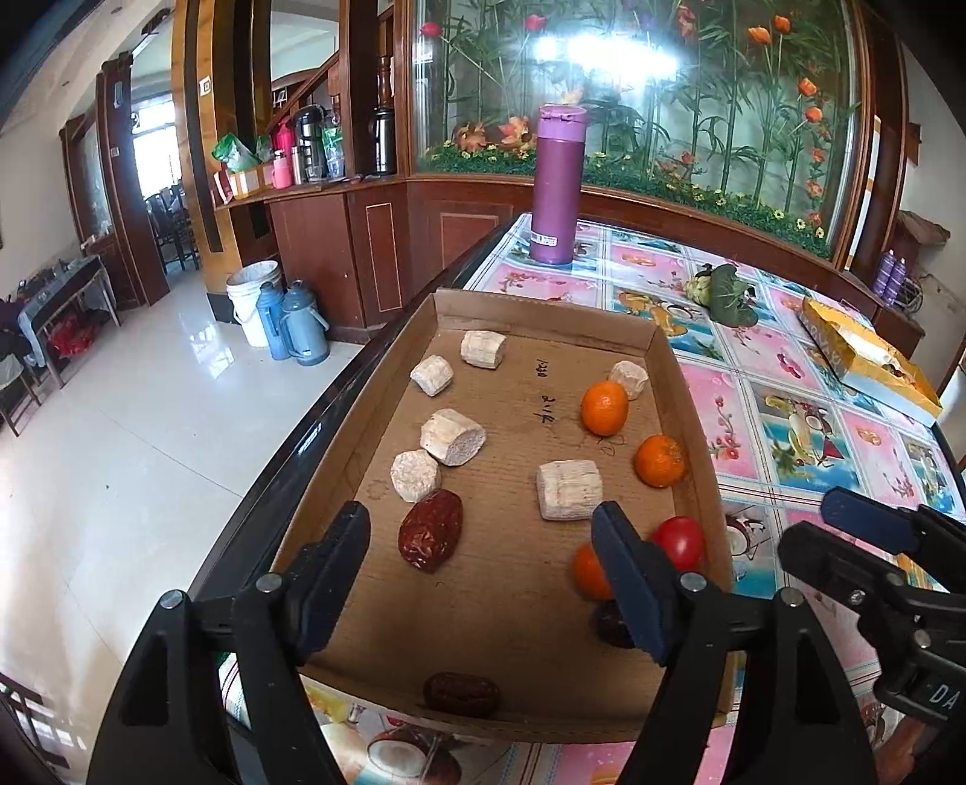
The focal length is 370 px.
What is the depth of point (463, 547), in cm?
18.3
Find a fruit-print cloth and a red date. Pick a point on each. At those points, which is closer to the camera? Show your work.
Fruit-print cloth: pixel (785, 423), depth: about 25.6 cm
Red date: pixel (432, 538), depth: about 16.2 cm
Comparison: 16.2 < 25.6
Closer to the camera: red date
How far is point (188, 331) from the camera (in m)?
1.841
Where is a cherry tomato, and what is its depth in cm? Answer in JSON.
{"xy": [680, 542], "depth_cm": 15.6}
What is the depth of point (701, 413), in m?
0.265
